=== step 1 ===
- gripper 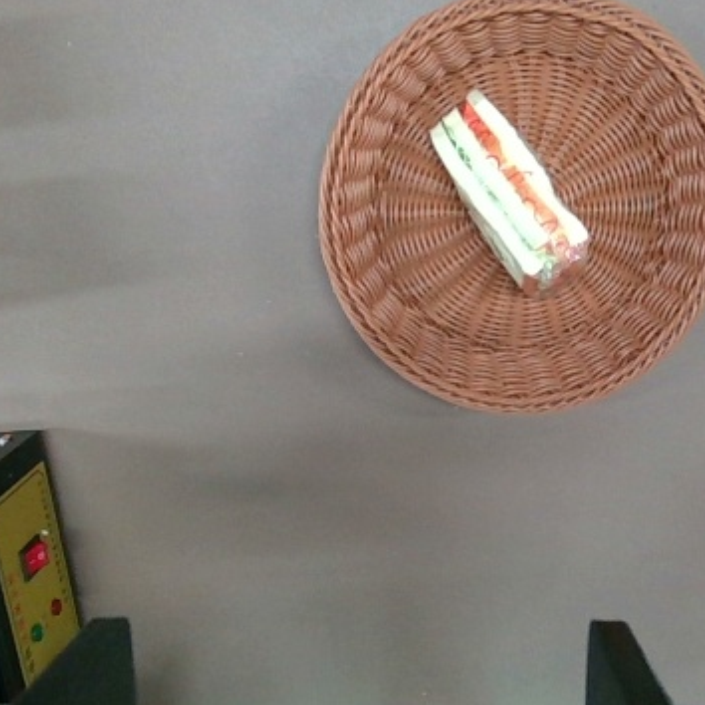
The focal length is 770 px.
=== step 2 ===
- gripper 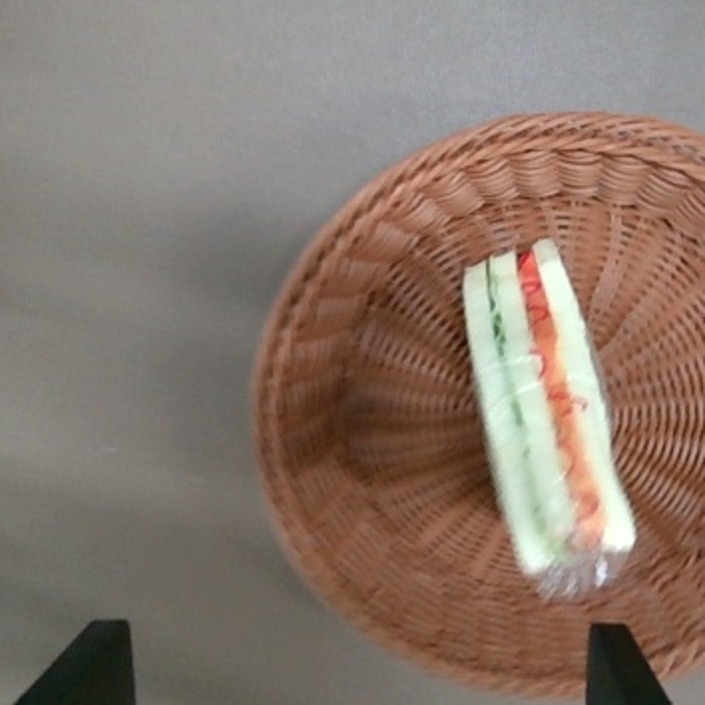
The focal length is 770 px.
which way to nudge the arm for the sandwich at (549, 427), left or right right
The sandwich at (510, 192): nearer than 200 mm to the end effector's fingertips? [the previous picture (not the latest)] no
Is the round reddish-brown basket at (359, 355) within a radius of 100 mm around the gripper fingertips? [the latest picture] no
